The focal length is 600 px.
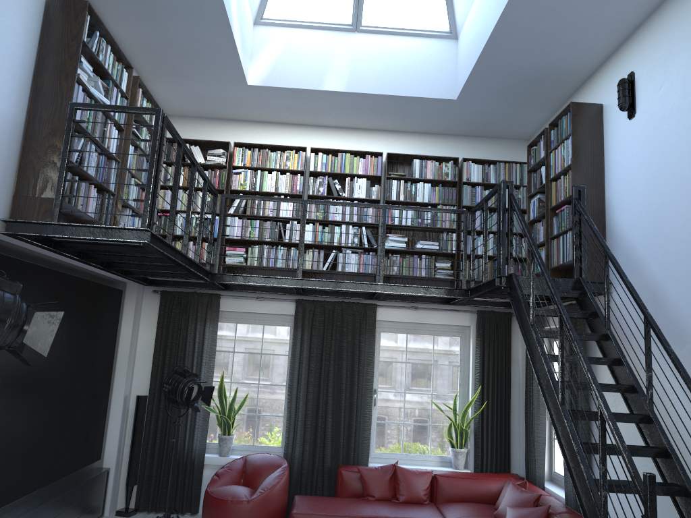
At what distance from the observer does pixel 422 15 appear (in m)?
6.35

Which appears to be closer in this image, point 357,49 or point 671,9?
point 671,9

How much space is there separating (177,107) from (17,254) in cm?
324

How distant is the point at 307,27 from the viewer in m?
6.46

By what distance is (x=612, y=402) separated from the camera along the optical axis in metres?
4.86

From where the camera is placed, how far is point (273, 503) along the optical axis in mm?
5723

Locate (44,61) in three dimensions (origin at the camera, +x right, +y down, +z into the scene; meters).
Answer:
(-2.08, -1.20, 4.13)

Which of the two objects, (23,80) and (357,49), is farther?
(357,49)

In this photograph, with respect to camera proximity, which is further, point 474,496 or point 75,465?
point 474,496

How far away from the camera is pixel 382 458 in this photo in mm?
6780

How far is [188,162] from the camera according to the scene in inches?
274

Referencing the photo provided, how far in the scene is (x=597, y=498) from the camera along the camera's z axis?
10.5 feet

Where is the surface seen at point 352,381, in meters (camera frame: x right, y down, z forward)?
(0.08, 1.64, 6.68)

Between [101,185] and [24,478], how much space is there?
2.34m

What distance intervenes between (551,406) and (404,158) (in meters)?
3.91

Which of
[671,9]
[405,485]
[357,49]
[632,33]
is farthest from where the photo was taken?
[357,49]

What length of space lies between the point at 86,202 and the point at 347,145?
3.56 m

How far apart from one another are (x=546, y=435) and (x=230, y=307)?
3759 mm

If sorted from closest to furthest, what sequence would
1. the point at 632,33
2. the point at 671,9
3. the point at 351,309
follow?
the point at 671,9, the point at 632,33, the point at 351,309

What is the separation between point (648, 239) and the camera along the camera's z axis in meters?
4.47

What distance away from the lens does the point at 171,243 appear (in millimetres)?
4481

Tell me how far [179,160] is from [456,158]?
3.58m

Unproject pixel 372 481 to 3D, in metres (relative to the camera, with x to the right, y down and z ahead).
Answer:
(0.27, 2.50, 6.06)
